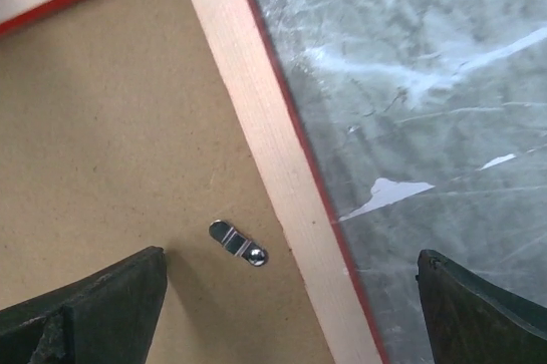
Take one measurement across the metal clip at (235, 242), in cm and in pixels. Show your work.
Real span ≈ 2.3 cm
Edges: (211, 224), (264, 263)
Apparent span = √((264 - 211)² + (263 - 224)²) = 66 px
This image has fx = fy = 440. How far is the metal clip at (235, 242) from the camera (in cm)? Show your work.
Distance from the camera = focal length × real span / apparent span = 440 × 2.3 / 66 = 15.3 cm
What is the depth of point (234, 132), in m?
0.145
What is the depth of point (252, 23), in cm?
13.1
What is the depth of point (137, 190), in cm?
15.1
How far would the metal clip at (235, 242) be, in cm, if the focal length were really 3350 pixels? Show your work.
Distance from the camera = focal length × real span / apparent span = 3350 × 2.3 / 66 = 116.7 cm
